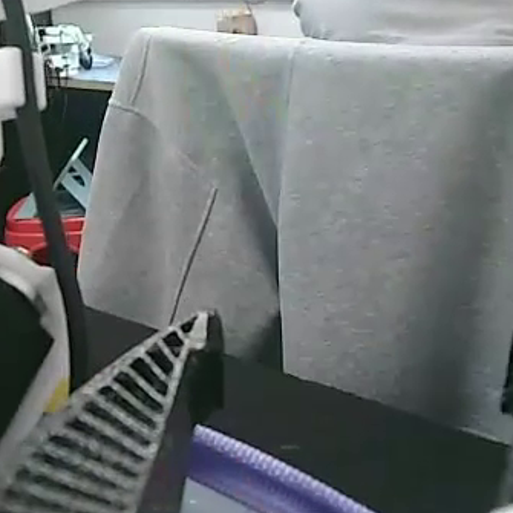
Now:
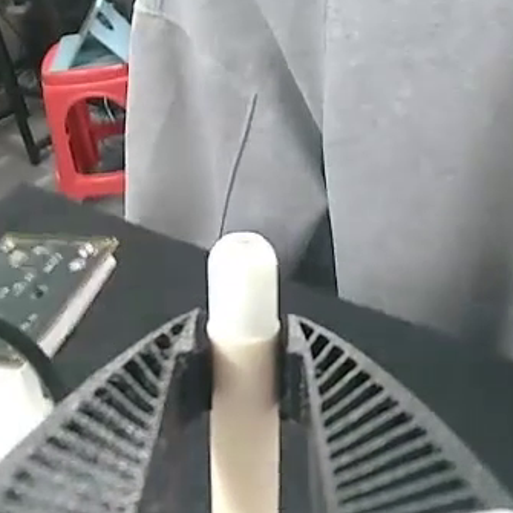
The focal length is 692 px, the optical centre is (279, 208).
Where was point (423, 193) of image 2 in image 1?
[375, 280]
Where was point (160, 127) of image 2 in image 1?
[117, 218]
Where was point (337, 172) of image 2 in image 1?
[290, 256]
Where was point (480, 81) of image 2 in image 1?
[430, 164]
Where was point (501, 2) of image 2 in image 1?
[449, 88]
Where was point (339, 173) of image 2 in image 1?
[292, 257]
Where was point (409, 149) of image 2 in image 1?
[362, 232]
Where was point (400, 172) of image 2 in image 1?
[353, 257]
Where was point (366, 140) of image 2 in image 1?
[321, 223]
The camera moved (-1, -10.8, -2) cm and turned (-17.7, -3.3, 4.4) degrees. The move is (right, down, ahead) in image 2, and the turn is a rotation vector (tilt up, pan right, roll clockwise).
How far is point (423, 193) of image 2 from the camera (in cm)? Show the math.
In image 1: (375, 280)
Lens distortion: small
With the camera's turn undone = (375, 280) rotated by (17.7, 3.3, -4.4) degrees = (415, 54)
Disparity in y = 54 - 193 = -139 px
Pixels from centre = 54 - 208 = -154 px
Depth = (focal length * move down - pixels from centre * move ahead) / disparity = (692 * (-10.8) - (-154) * (-2)) / (-139) = (-7473.6 - 308) / (-139) = -7781.6 / (-139) = 56.0 cm
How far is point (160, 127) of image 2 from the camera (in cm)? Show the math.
In image 1: (117, 218)
Lens distortion: small
With the camera's turn undone = (117, 218) rotated by (17.7, 3.3, -4.4) degrees = (146, 11)
Disparity in y = 11 - 127 = -116 px
Pixels from centre = 11 - 208 = -197 px
Depth = (focal length * move down - pixels from centre * move ahead) / disparity = (692 * (-10.8) - (-197) * (-2)) / (-116) = (-7473.6 - 394) / (-116) = -7867.6 / (-116) = 67.8 cm
